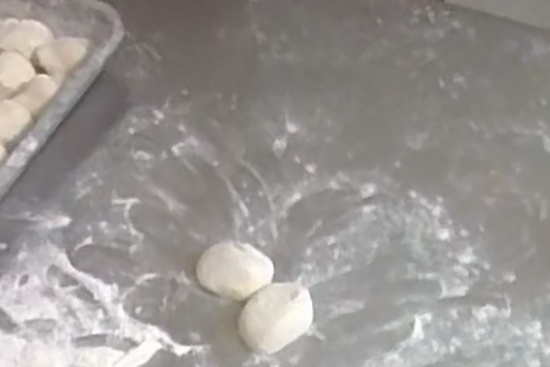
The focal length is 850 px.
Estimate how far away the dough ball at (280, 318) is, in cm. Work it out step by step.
Edge pixels: (238, 318), (313, 318)
Actual size: about 5.1 cm
Apparent size = 313 - 238 = 75 px
Distance from the camera = focal length * actual size / apparent size = 850 * 5.1 / 75 = 57.8 cm
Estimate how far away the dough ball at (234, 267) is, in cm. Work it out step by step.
Edge pixels: (195, 271), (274, 271)
Actual size: about 5.6 cm
Apparent size = 274 - 195 = 79 px
Distance from the camera = focal length * actual size / apparent size = 850 * 5.6 / 79 = 60.3 cm
